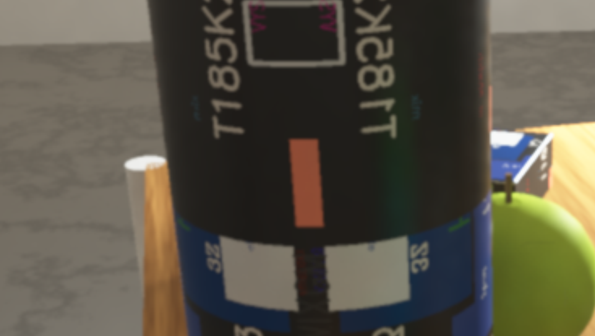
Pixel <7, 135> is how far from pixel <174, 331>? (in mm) The segment joining pixel <174, 331> and pixel <7, 135> has a length of 1858 mm.
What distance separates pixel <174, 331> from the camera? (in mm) From the lens, pixel <174, 331> is about 462 mm away.
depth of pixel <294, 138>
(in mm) Along the camera's viewing axis, pixel <294, 138> is 289 mm out.
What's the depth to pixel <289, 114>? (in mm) The estimated depth of pixel <289, 114> from the camera is 287 mm.
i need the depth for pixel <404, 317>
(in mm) Pixel <404, 317> has a depth from the camera of 307 mm.
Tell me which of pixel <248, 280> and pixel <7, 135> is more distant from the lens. Between pixel <248, 280> and pixel <7, 135>, the more distant from the lens is pixel <7, 135>.
